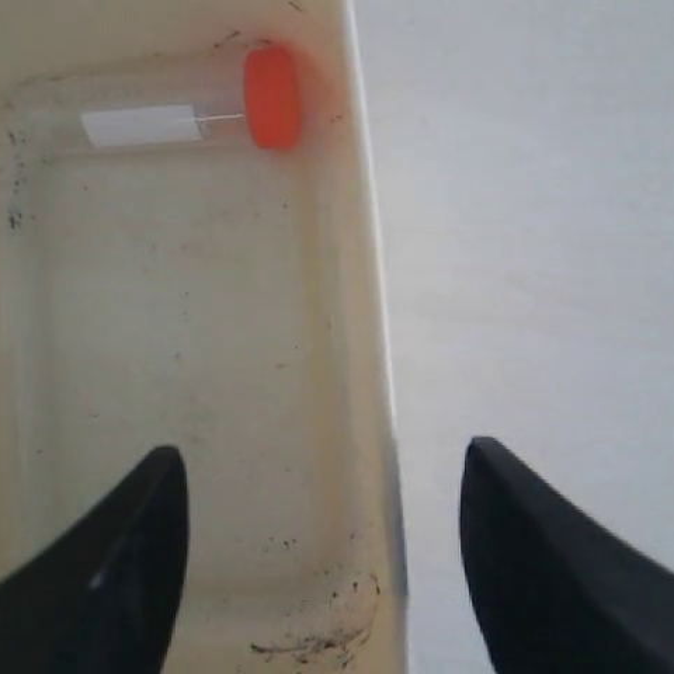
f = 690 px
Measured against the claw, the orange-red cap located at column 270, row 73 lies left.
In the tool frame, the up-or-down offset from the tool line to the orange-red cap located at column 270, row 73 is 63 mm up.
